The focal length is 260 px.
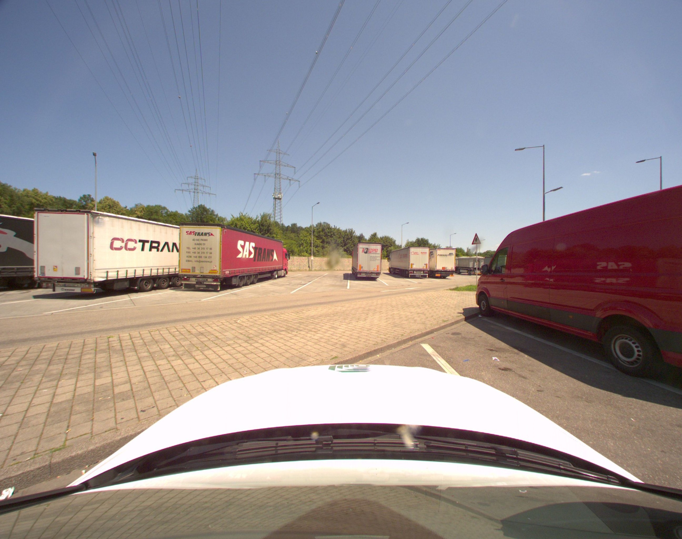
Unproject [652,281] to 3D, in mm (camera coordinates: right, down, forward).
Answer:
(3935, 169, 3272)

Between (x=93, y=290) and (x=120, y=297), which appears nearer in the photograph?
(x=93, y=290)

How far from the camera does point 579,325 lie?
438 cm

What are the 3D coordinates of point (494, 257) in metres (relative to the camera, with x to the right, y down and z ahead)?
(4.36, -0.31, 7.49)

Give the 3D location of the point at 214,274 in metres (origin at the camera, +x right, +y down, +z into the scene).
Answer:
(-7.76, 0.36, 15.12)

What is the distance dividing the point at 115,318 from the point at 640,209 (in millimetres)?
12225

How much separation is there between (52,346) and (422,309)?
8.70 metres

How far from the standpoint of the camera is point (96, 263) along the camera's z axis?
38.4ft

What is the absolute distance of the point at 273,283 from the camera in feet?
71.3

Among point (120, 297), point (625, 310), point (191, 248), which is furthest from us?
point (191, 248)

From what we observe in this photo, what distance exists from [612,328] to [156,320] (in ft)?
32.8

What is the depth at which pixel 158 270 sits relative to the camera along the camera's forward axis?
1536cm

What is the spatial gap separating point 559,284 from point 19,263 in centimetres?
2376

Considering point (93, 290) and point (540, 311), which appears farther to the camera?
point (93, 290)

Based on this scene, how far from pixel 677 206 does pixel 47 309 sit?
16.6m

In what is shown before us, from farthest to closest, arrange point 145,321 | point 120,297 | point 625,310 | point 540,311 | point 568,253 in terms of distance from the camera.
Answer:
point 120,297, point 145,321, point 540,311, point 568,253, point 625,310

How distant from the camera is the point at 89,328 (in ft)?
21.1

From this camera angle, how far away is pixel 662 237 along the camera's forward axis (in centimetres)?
323

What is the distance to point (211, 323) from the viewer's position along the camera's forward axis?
6237mm

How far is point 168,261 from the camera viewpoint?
641 inches

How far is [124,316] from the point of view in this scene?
814 cm

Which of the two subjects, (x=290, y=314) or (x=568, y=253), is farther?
(x=290, y=314)

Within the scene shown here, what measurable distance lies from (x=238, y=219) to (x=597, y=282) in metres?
46.3
